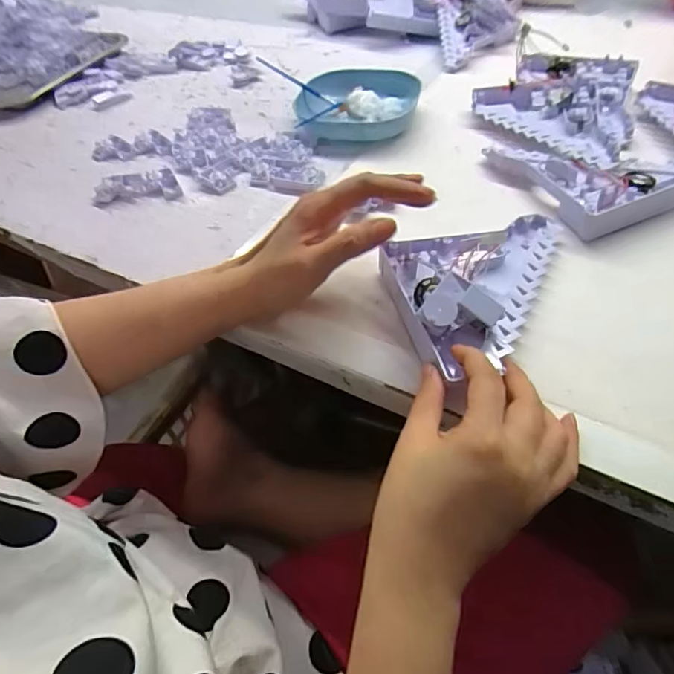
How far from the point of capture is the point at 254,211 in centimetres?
46.3

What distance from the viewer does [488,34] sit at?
2.120 feet

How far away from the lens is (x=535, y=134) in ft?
1.562

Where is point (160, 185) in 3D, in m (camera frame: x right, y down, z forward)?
(-0.180, -0.157, 0.497)

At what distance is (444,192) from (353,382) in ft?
0.773

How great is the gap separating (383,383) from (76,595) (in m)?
0.199

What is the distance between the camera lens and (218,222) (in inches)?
18.01

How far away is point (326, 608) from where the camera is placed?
1.264ft

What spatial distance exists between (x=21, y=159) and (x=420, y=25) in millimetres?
570

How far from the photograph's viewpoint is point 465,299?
1.017 feet

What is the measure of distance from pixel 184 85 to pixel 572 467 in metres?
0.683

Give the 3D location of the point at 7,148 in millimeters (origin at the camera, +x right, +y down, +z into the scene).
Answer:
(-401, -231, 599)

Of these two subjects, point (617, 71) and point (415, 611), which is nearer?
point (415, 611)

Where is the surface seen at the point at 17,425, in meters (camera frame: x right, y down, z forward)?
(-0.214, 0.059, 0.338)

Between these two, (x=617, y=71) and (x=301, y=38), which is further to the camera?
(x=301, y=38)

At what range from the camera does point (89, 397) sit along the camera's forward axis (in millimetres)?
353

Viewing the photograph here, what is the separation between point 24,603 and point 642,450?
32.8 centimetres

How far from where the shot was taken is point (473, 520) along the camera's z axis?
23.6 cm

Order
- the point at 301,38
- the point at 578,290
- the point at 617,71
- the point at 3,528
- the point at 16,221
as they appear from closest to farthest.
the point at 3,528 < the point at 578,290 < the point at 16,221 < the point at 617,71 < the point at 301,38

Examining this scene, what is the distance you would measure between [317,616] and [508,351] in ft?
0.823

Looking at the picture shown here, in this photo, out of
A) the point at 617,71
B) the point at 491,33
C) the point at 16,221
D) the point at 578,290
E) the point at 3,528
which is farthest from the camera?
the point at 491,33

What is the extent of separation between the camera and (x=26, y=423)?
0.340 m

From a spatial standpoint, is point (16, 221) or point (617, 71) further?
point (617, 71)
